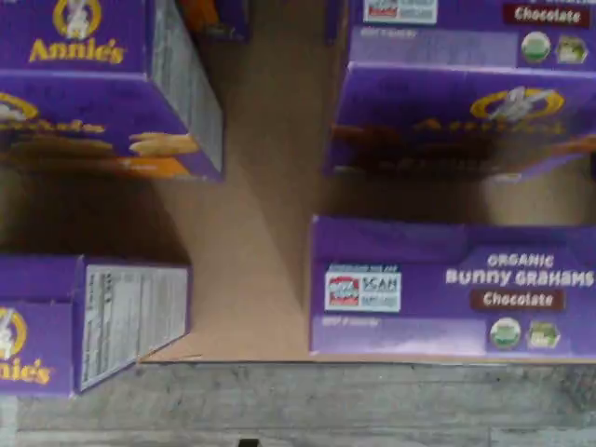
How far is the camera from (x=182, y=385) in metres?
0.445

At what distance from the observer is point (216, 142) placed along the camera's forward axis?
34.9 centimetres

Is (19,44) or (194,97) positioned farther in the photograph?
(194,97)

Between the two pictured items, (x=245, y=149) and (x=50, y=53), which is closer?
(x=50, y=53)

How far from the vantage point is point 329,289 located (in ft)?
0.602

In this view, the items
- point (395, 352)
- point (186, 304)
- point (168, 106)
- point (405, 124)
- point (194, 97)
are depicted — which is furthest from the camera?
point (186, 304)

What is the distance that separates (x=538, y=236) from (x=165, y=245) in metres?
0.264

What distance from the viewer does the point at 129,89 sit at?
0.659 feet

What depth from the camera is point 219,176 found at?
37.0 centimetres

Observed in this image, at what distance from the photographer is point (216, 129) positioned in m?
0.349

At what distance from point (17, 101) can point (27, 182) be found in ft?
0.619

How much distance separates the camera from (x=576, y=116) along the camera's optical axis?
233mm

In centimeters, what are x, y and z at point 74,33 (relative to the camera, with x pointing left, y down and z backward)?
(7.7, -6.7, -18.9)

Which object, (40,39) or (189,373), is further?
(189,373)

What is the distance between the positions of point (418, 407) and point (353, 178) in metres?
0.193

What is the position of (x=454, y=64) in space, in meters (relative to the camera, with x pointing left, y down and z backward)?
(-0.050, -0.057, -0.191)

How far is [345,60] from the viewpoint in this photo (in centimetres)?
20.3

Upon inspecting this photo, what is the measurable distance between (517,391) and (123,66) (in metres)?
0.391

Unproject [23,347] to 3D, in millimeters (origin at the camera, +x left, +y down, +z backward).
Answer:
(91, 37, -181)

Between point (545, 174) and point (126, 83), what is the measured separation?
0.305m

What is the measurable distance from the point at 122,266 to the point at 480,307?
13.9cm

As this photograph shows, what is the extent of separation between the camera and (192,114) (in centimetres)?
26.8

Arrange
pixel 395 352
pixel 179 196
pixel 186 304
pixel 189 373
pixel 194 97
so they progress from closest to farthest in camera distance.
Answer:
1. pixel 395 352
2. pixel 194 97
3. pixel 186 304
4. pixel 179 196
5. pixel 189 373
